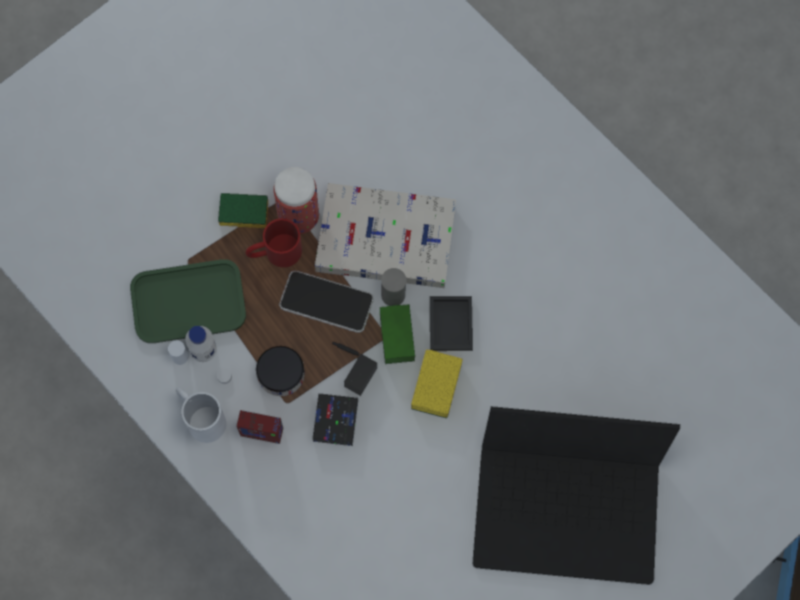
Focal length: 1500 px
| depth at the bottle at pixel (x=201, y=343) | 2.59m |
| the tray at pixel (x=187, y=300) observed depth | 2.70m |
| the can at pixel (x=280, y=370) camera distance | 2.63m |
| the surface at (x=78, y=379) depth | 3.46m |
